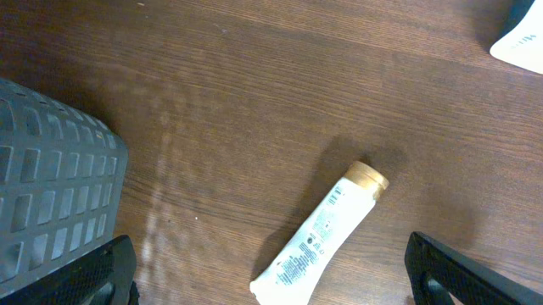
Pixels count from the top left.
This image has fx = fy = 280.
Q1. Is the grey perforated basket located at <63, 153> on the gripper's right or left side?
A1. Left, I think.

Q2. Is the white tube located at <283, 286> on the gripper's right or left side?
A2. Right, I think.

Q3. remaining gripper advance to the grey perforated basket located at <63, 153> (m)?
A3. Approx. 0.140 metres.

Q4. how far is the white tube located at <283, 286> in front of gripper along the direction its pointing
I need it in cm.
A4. 14.3 centimetres from the fingertips.

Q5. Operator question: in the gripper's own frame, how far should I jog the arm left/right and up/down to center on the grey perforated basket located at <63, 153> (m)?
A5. Move 0.179 metres left and 0.032 metres down.

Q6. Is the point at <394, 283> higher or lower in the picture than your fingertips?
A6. The point at <394, 283> is lower in the picture.

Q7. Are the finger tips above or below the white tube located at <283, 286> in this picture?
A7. The finger tips appear above the white tube located at <283, 286> in the picture.

